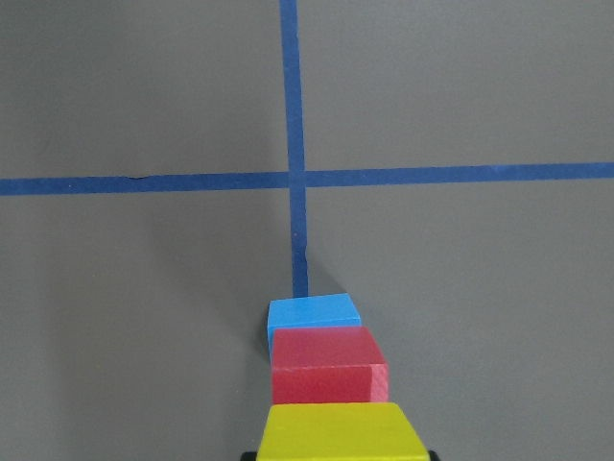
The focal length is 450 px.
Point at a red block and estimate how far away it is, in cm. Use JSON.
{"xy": [333, 364], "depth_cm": 19.1}
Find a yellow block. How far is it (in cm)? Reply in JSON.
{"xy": [305, 431], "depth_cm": 15.1}
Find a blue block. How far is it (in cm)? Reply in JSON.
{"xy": [331, 309], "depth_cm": 25.4}
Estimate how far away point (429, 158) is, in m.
0.28
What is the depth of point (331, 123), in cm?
27.0
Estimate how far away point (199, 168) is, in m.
0.27
